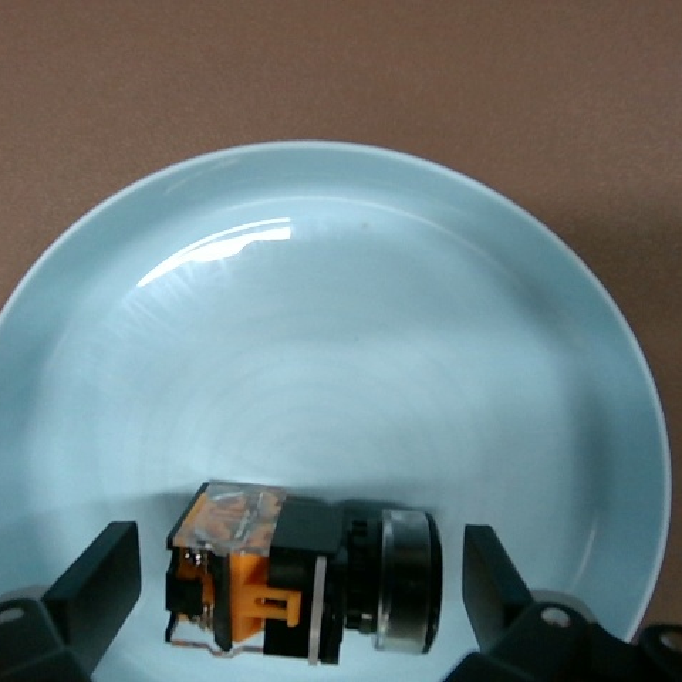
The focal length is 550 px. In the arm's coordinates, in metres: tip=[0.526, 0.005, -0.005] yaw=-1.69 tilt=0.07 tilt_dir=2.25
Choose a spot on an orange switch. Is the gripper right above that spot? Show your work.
Orange switch: at (303, 588)
Where the gripper would land: (300, 555)
Gap right in the image: about 0.005 m
Gap up in the image: about 0.011 m (measured parallel to the ground, though from here the point appears below the landing spot)
Image right, in the arm's axes = (cos(yaw), sin(yaw)) = (cos(-1.69), sin(-1.69)) = (-0.119, -0.993)
Image up, in the arm's axes = (-sin(yaw), cos(yaw)) = (0.993, -0.119)
Move = gap right * image right + gap up * image up = 0.005 * (-0.119, -0.993) + 0.011 * (0.993, -0.119) = (0.010, -0.006) m
Goal = tip + move = (0.526, 0.005) + (0.010, -0.006) = (0.536, -0.001) m
Distance to move = sqrt(0.010^2 + (-0.006)^2) = 0.012 m
Lined up (within 0.02 m)? 0.012 < 0.02, so yes
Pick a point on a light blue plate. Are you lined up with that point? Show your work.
Light blue plate: at (303, 314)
Where the gripper would land: (300, 555)
Gap right in the image: about 0.003 m
Gap up in the image: about 0.072 m
Image right, in the arm's axes = (cos(yaw), sin(yaw)) = (cos(-1.69), sin(-1.69)) = (-0.119, -0.993)
Image up, in the arm's axes = (-sin(yaw), cos(yaw)) = (0.993, -0.119)
Move = gap right * image right + gap up * image up = 0.003 * (-0.119, -0.993) + 0.072 * (0.993, -0.119) = (0.071, -0.012) m
Goal = tip + move = (0.526, 0.005) + (0.071, -0.012) = (0.597, -0.007) m
Distance to move = sqrt(0.071^2 + (-0.012)^2) = 0.072 m
Lined up (within 0.02 m)? 0.072 >= 0.02, so no
